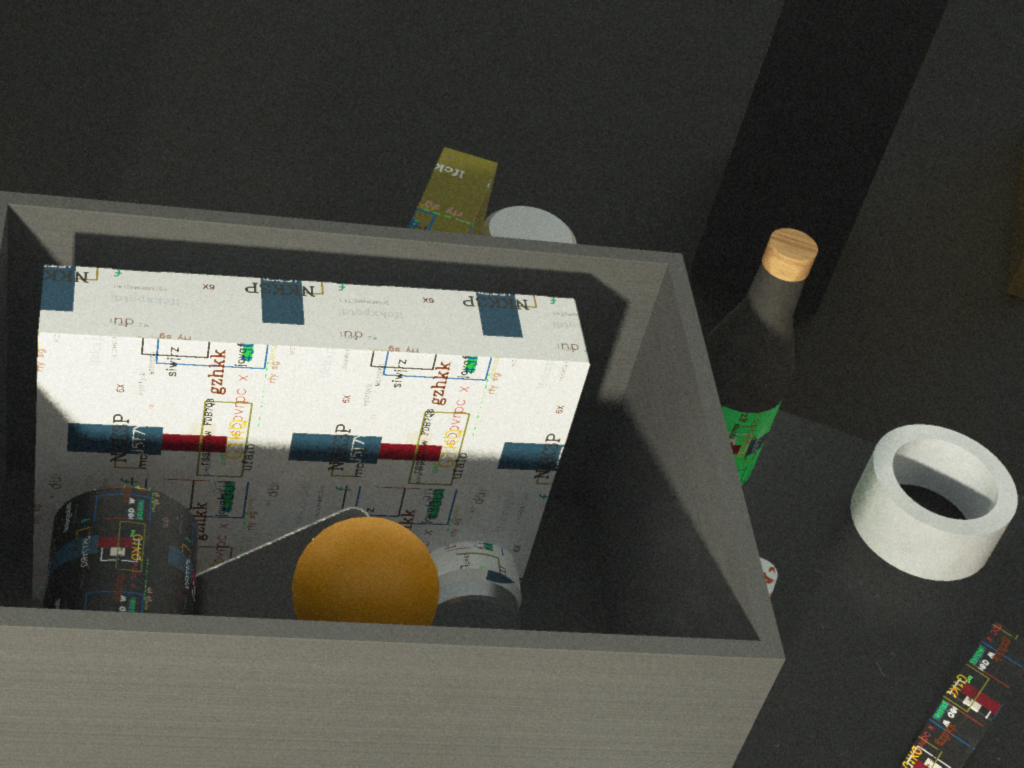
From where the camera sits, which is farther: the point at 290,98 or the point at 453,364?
the point at 290,98

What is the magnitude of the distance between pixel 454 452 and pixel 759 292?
224 millimetres

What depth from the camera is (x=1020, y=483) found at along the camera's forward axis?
254.3cm

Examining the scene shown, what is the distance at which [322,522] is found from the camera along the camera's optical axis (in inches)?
39.54

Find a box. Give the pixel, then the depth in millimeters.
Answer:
[303, 404], 970 millimeters

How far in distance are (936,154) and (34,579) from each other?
7.791 ft

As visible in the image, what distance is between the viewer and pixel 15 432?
3.610 ft

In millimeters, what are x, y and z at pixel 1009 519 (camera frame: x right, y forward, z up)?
(339, 1212, -92)

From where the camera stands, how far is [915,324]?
2.760m

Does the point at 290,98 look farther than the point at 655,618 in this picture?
Yes

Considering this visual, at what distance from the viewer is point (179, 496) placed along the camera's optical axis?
1009 millimetres

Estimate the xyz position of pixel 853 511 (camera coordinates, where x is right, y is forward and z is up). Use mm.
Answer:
(240, 1251, -90)

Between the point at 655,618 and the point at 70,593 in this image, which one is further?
the point at 655,618

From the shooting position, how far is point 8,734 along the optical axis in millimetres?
834

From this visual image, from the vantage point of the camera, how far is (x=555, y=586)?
45.07 inches

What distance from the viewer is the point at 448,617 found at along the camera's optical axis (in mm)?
1054

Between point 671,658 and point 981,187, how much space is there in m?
2.396

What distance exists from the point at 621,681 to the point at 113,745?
245mm
